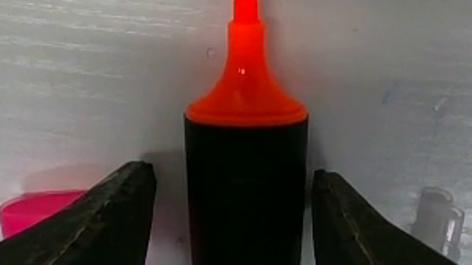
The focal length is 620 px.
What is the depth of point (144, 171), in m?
0.144
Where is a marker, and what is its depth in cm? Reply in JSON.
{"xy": [245, 130], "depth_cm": 13.2}
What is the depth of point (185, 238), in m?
0.157
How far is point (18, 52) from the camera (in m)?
0.144
